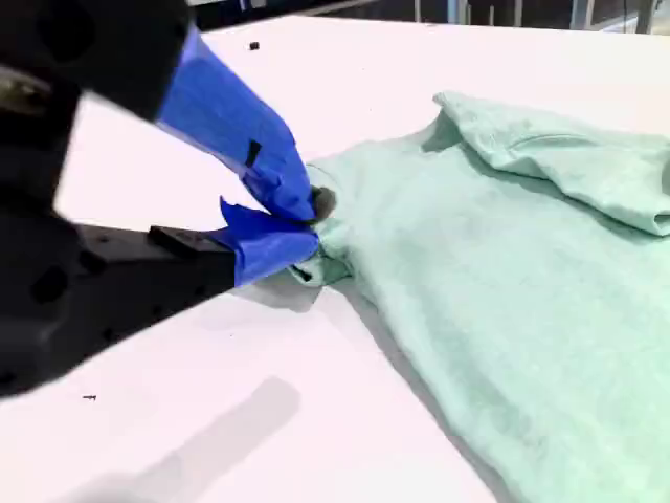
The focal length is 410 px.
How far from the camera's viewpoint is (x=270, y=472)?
0.456ft

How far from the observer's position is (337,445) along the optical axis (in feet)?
0.468
